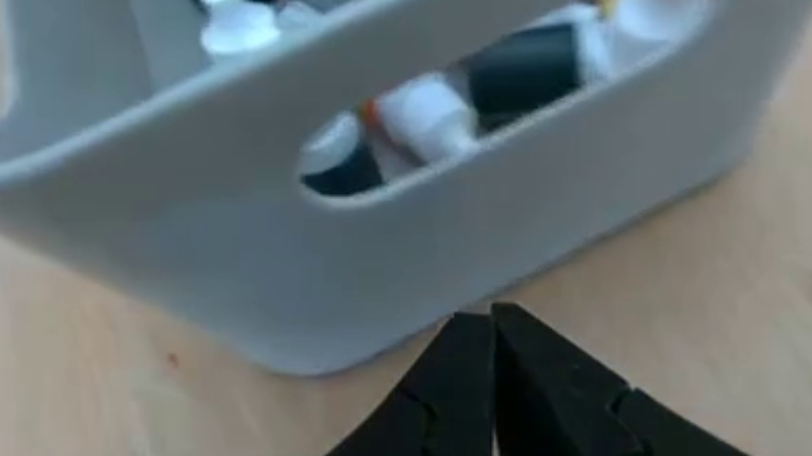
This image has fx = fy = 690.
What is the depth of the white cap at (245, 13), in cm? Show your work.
True size ≈ 1.2 cm
Opposite edges: (209, 24), (269, 6)
Size in the image = √((269 - 209)² + (24 - 6)²) = 63 px
Depth = focal length · true size / size in the image = 690 · 1.2 / 63 = 13.1 cm
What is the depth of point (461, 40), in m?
0.078
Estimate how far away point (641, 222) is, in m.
0.138
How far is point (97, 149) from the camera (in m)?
0.065
